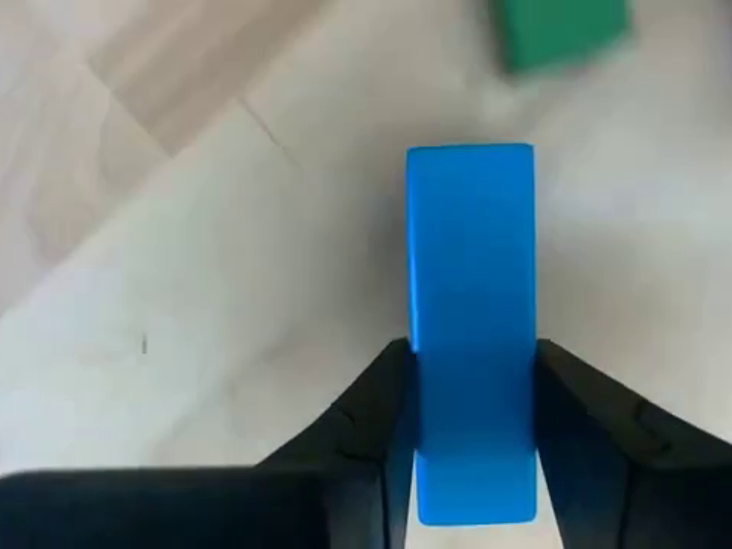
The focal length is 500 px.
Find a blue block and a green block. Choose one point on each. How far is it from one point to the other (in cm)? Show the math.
Blue block: at (468, 180), depth ≈ 8.8 cm
Green block: at (557, 31), depth ≈ 9.5 cm
Difference in the image plane ≈ 3.5 cm
Depth difference = 9.5 - 8.8 = 0.7 cm
Straight-line distance = √(difference in the image plane² + depth difference²) = √(3.5² + 0.7²) = 3.6 cm
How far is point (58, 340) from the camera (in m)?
0.12
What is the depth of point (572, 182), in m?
0.12
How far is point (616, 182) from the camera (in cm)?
11.5
